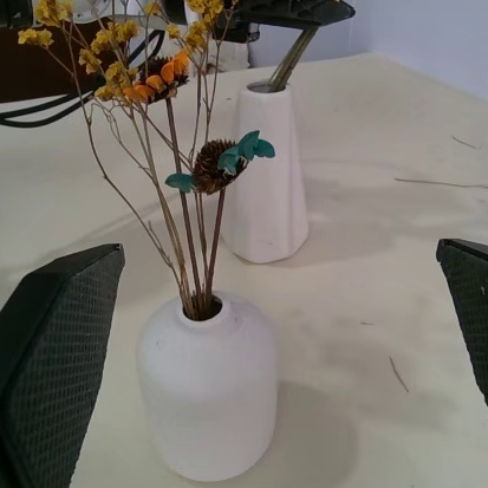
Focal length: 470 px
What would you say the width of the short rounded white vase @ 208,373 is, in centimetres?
The real width of the short rounded white vase @ 208,373 is roughly 6.8cm.
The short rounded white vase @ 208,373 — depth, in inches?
Looking through the camera, the short rounded white vase @ 208,373 is about 8.2in away.
